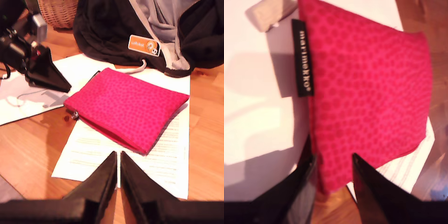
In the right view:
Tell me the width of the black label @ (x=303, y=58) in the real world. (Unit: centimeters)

Close to 1.1 centimeters.

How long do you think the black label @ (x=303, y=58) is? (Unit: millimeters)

It measures roughly 49 millimeters.

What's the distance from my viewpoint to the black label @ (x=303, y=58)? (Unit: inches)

The camera is 5.5 inches from the black label @ (x=303, y=58).

